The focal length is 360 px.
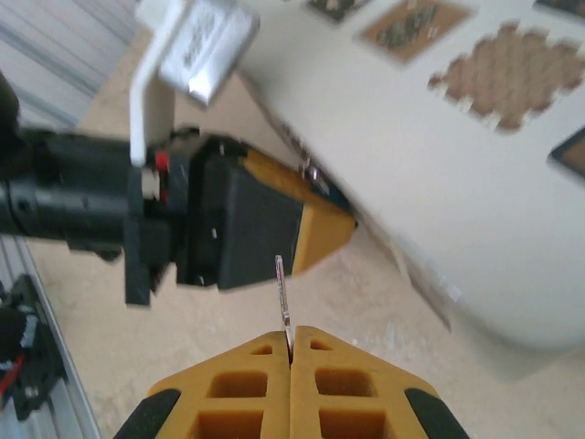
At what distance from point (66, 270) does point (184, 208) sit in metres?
0.39

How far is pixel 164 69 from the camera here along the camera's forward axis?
5.48 inches

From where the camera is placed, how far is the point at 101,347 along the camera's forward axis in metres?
0.36

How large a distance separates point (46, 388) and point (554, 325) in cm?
45.3

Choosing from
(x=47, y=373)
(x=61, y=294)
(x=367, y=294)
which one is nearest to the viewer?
(x=367, y=294)

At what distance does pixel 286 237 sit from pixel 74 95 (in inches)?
25.48

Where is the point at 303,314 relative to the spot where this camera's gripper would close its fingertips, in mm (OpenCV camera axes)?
(8, 34, 158)

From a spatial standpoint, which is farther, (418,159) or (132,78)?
(132,78)

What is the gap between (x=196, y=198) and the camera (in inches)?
6.01

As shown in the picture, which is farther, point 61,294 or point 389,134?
point 61,294

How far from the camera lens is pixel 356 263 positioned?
0.24 meters

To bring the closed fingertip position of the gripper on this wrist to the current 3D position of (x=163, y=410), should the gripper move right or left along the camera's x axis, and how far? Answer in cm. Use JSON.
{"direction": "left", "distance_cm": 2.1}

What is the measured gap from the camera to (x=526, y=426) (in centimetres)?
16.8

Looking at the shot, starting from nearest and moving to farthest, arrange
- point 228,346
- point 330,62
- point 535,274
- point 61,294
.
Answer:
point 535,274
point 330,62
point 228,346
point 61,294

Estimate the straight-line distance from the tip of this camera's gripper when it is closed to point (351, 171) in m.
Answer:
0.07

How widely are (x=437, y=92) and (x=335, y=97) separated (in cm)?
4.2

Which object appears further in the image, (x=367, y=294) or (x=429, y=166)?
(x=367, y=294)

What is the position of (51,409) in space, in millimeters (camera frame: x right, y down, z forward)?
(-246, 197, 367)

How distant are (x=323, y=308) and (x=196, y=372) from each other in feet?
0.60

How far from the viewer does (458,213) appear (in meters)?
0.11

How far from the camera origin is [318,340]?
0.08 meters

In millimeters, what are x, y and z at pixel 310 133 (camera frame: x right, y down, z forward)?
(9, -36, 154)

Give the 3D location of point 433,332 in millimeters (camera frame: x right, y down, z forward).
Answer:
(81, 65, 203)

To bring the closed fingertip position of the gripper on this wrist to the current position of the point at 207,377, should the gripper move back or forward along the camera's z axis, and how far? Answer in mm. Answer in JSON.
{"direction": "back", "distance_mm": 26}

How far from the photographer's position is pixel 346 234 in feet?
0.60

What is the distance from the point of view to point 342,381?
0.240 feet

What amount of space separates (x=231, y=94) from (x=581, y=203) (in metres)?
0.35
